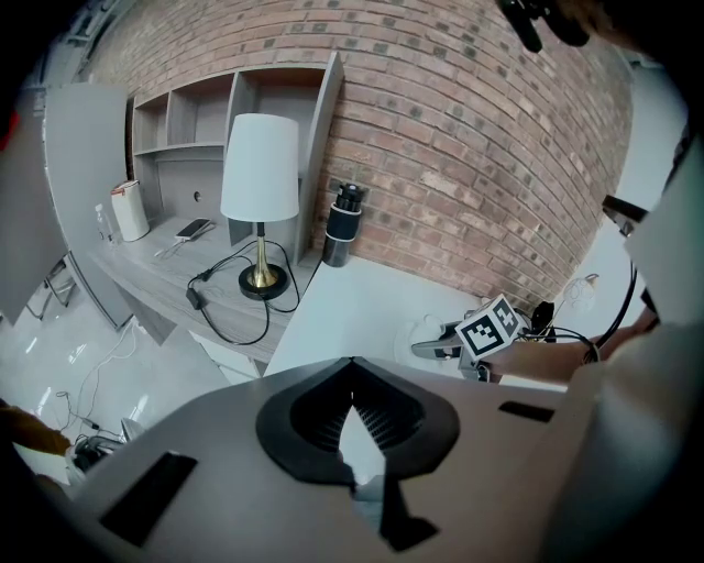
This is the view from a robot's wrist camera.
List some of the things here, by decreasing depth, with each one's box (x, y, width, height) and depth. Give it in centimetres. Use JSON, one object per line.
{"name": "black water bottle", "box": [322, 184, 42, 83], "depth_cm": 42.6}
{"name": "white table lamp", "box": [221, 113, 78, 186], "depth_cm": 22.9}

